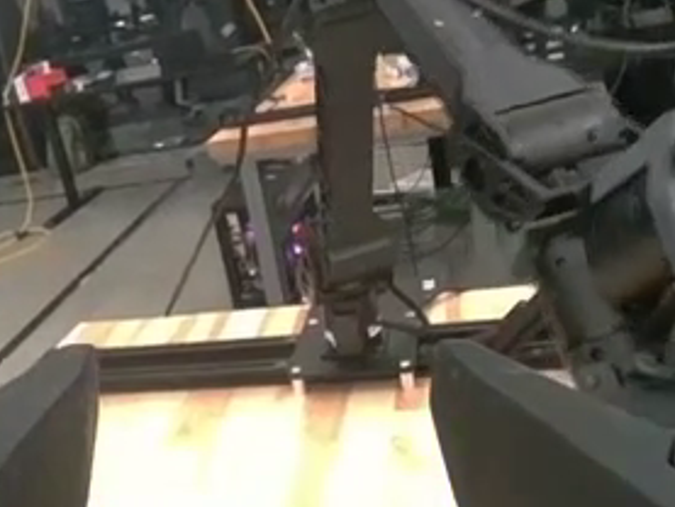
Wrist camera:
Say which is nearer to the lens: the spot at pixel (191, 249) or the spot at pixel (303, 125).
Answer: the spot at pixel (303, 125)
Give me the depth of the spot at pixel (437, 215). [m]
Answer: ~3.10 meters
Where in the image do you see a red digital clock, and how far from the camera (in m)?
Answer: not in frame
